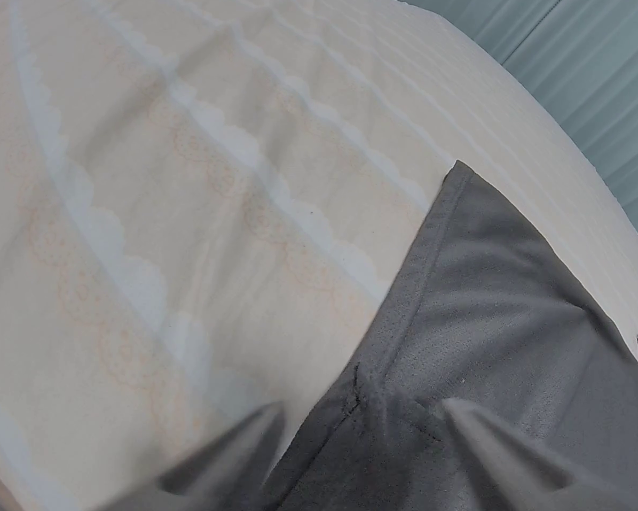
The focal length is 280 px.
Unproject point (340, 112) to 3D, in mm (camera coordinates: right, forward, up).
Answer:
(13, 187, 103)

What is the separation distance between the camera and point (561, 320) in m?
0.160

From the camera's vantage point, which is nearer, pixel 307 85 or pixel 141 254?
pixel 141 254

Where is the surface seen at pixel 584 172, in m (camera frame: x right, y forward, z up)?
(0.741, 0.549, 0.252)

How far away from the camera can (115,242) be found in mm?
97

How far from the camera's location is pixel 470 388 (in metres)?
0.112

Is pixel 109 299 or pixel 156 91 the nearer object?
pixel 109 299

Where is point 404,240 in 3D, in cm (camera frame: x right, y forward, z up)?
(4.8, 14.9, 0.9)

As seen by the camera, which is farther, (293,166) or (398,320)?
(293,166)

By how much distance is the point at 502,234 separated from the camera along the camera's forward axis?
6.84 inches

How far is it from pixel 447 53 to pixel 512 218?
481 mm

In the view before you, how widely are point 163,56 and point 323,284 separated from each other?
182mm

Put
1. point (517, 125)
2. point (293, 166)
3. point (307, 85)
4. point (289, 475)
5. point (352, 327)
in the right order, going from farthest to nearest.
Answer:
point (517, 125) → point (307, 85) → point (293, 166) → point (352, 327) → point (289, 475)

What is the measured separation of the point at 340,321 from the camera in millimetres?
114

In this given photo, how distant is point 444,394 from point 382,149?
0.158 meters

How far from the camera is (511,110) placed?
1.411 ft

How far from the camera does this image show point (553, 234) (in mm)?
239

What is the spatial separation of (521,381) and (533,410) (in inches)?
0.77

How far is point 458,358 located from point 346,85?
21.8cm

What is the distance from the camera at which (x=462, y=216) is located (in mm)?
168

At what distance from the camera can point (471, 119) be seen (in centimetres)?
29.0

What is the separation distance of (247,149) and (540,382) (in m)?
0.218

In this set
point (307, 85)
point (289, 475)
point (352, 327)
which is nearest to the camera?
point (289, 475)
